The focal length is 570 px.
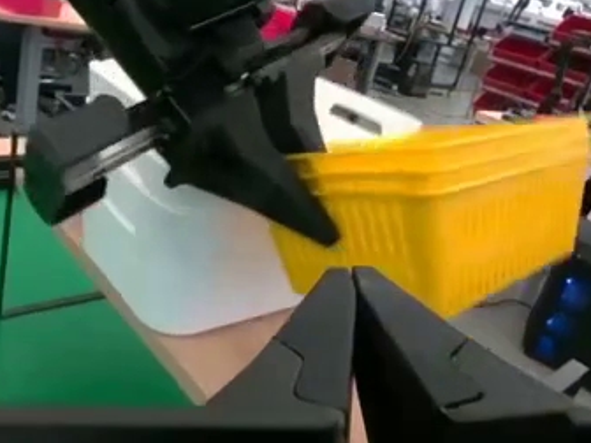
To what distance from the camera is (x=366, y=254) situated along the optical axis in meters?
0.238

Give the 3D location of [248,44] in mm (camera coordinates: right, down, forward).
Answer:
(-20, -75, 237)

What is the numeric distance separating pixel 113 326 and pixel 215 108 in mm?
372

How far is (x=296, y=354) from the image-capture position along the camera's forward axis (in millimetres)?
70

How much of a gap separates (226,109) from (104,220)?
0.494 ft

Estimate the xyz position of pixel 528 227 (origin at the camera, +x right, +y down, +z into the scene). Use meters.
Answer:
(0.104, 0.003, 0.253)

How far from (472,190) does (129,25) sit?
152 mm

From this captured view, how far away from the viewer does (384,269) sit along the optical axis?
0.231 metres

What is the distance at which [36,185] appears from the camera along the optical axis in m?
0.211

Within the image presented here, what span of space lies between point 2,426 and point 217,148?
0.670 feet

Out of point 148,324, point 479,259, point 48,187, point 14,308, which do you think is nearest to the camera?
point 48,187

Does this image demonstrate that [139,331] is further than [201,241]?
Yes

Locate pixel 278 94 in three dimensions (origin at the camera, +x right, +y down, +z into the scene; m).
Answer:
(-0.007, -0.057, 0.249)

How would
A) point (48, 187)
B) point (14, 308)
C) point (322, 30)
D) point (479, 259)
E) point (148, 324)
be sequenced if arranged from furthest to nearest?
point (14, 308) → point (148, 324) → point (322, 30) → point (479, 259) → point (48, 187)

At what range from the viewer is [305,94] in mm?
253

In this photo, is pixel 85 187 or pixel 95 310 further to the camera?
pixel 95 310

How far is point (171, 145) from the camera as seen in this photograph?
0.790 feet

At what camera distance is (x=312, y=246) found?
25.8 cm

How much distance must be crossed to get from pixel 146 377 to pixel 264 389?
0.462m

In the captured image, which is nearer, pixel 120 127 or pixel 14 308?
pixel 120 127

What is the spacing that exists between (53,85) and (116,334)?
300.0 centimetres

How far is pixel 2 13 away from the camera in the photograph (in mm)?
2094

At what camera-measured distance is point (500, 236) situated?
238mm
